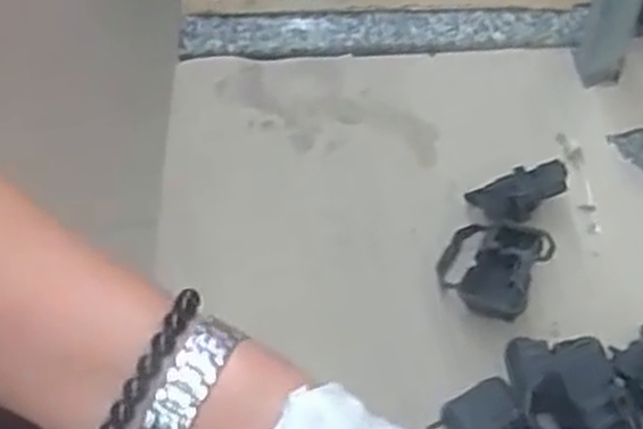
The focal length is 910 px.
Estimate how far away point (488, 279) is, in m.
0.631
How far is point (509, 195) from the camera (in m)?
0.671
